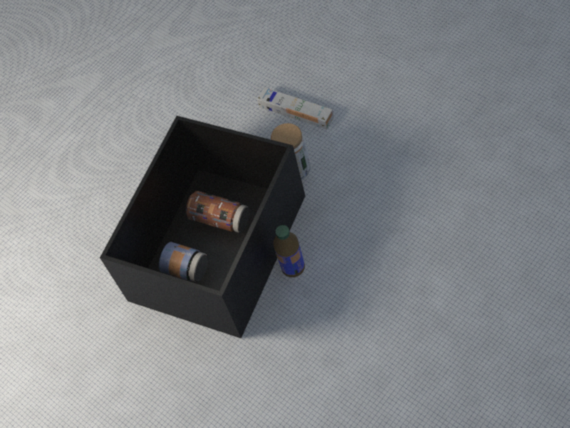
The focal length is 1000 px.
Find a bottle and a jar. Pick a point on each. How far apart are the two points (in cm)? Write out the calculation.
Bottle: at (288, 252), depth: about 224.9 cm
Jar: at (217, 212), depth: about 239.0 cm
Offset in the image plane: about 19.2 cm
Depth offset = 239.0 - 224.9 = 14.1 cm
Distance = sqrt(offset in the image plane^2 + depth offset^2) = sqrt(19.2^2 + 14.1^2) = 23.8 cm
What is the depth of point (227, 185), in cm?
250.7
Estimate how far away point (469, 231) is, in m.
2.344
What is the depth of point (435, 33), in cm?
266.1
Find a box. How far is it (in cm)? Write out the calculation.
Pixel: (296, 108)
Opposite edges: (259, 96), (332, 120)
Span in pixels = sqrt((332 - 259)^2 + (120 - 96)^2) = 77 px
Actual span: about 20.3 cm
Depth = focal length * actual span / span in pixels = 1000 * 20.3 / 77 = 263.6 cm
